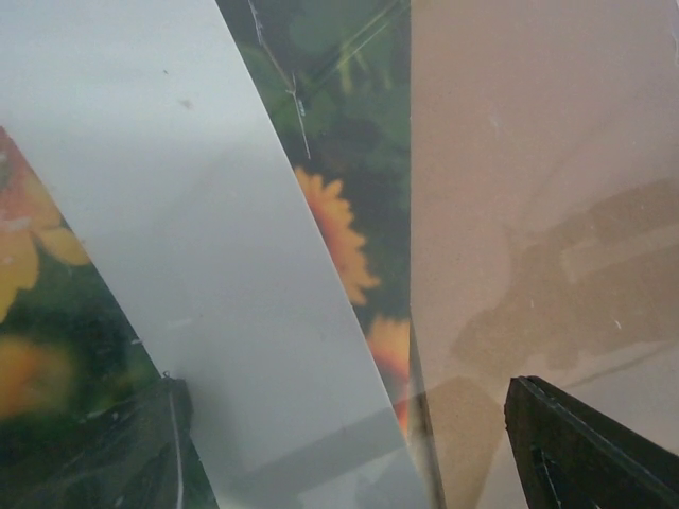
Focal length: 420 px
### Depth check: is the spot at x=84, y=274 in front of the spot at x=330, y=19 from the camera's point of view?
yes

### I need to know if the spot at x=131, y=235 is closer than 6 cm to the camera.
no

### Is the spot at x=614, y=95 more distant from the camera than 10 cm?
yes

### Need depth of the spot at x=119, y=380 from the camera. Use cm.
9.3 cm

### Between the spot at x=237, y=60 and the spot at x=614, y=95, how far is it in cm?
18.5 cm

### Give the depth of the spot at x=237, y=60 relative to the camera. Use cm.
11.5 cm

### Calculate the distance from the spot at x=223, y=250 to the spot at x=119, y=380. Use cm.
3.8 cm

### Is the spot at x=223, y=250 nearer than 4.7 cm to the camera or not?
no

